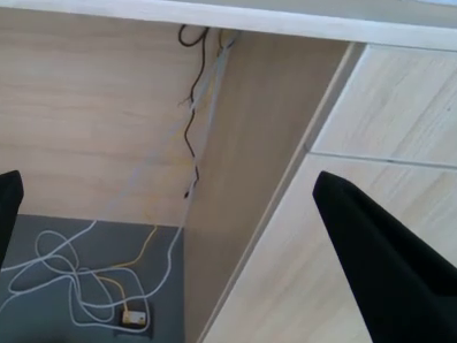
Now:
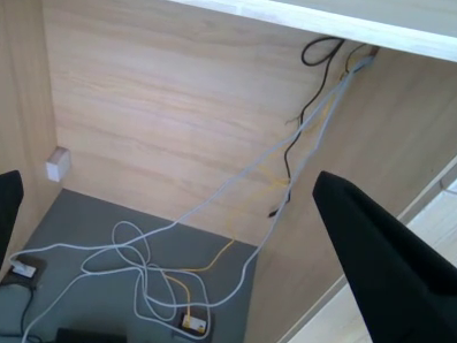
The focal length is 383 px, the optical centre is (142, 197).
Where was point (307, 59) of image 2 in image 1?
[185, 40]
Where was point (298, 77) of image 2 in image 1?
[180, 59]
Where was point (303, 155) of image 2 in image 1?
[202, 133]
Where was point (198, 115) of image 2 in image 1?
[94, 111]
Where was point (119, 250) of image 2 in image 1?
[45, 262]
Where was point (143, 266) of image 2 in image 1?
[73, 272]
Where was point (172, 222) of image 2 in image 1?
[92, 221]
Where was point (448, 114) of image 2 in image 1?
[301, 80]
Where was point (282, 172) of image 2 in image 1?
[186, 152]
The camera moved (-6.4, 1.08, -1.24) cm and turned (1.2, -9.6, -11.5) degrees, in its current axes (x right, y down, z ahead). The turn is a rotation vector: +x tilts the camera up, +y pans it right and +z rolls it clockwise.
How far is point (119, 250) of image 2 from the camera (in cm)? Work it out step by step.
Match in image 1: (45, 262)
Lens distortion: small
Corrected for the turn = (45, 262) rotated by (-1.2, 9.6, 11.5) degrees = (99, 254)
Parallax in x = 99 − 119 = -20 px
Pixels from centre = 99 − 142 = -43 px
Depth = (focal length × move right − pixels from centre × move ahead) / parallax = (383 × (-6.4) − (-43) × (-1.24)) / (-20) = (-2451.2 − 53.32) / (-20) = -2504.52 / (-20) = 125.2 cm
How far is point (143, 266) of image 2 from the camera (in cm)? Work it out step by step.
Match in image 1: (73, 272)
Lens distortion: small
Corrected for the turn = (73, 272) rotated by (-1.2, 9.6, 11.5) degrees = (123, 270)
Parallax in x = 123 − 143 = -20 px
Pixels from centre = 123 − 142 = -19 px
Depth = (focal length × move right − pixels from centre × move ahead) / parallax = (383 × (-6.4) − (-19) × (-1.24)) / (-20) = (-2451.2 − 23.56) / (-20) = -2474.76 / (-20) = 123.7 cm
